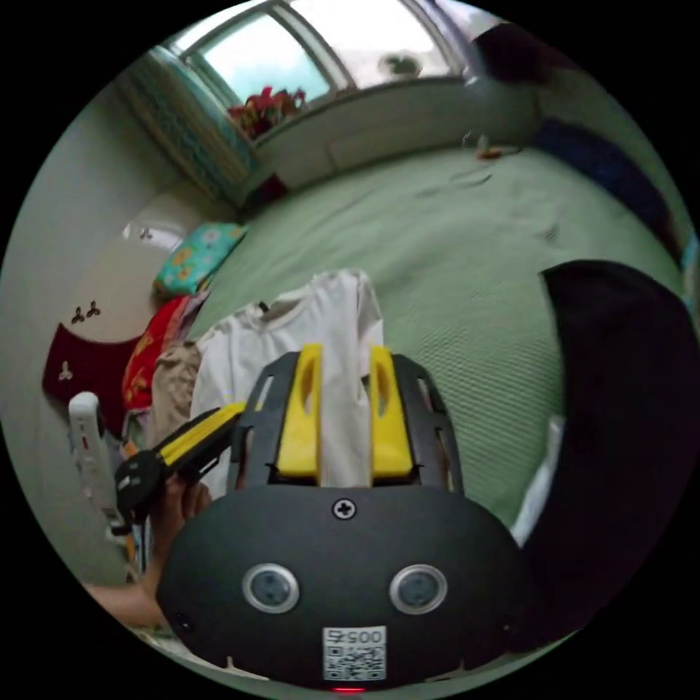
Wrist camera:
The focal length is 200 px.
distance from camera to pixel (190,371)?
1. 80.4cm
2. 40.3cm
2
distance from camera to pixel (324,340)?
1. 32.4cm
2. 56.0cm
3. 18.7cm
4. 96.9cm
1
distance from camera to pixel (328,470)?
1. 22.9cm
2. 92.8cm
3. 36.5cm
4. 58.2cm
1
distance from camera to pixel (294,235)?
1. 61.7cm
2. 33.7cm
1
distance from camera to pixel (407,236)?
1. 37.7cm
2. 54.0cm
1
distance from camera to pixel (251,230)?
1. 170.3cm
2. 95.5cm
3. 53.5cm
2
